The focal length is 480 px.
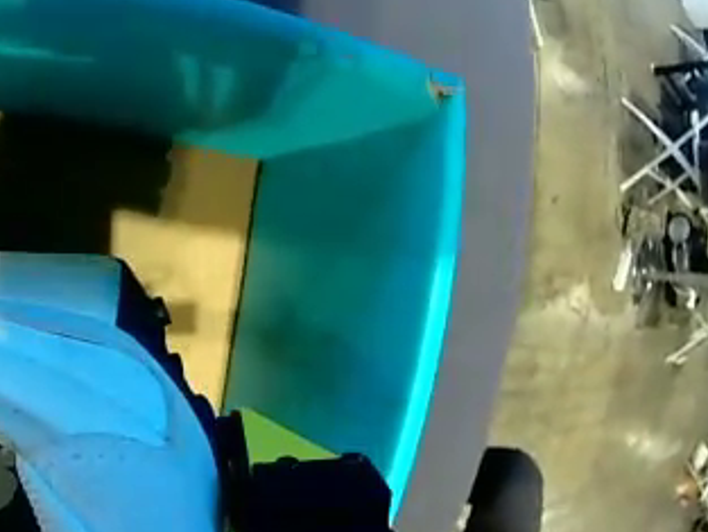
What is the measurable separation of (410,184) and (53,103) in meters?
0.138

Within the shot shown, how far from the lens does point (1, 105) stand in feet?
0.503

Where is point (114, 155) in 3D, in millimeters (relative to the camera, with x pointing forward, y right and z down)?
(196, -109, -52)

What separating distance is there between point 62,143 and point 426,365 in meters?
0.180

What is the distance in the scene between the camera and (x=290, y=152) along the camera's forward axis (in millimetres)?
208

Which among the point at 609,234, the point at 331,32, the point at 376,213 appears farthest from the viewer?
the point at 609,234

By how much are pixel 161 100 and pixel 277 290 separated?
0.094 meters

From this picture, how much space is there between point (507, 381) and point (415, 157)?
170.0cm

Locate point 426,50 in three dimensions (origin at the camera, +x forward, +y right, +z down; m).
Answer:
(0.299, 0.056, -0.140)

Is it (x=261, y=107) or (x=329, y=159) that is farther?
(x=329, y=159)

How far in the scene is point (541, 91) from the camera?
1640mm

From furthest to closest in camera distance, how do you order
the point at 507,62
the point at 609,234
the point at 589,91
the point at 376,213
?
the point at 609,234
the point at 589,91
the point at 507,62
the point at 376,213

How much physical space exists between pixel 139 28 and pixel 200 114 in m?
0.074

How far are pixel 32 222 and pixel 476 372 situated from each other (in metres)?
0.312

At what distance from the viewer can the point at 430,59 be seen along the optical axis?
30.1 cm

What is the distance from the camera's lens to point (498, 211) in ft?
1.141

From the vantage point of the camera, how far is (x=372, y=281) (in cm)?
14.7

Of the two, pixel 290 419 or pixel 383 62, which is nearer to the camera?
pixel 383 62

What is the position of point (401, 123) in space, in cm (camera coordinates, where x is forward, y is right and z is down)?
(13.9, 1.6, -4.2)

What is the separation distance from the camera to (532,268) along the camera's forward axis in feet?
5.477

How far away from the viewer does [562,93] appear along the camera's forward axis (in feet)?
5.644

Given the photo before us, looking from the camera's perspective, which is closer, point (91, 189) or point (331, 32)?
point (331, 32)

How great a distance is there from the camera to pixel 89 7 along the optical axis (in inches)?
3.09
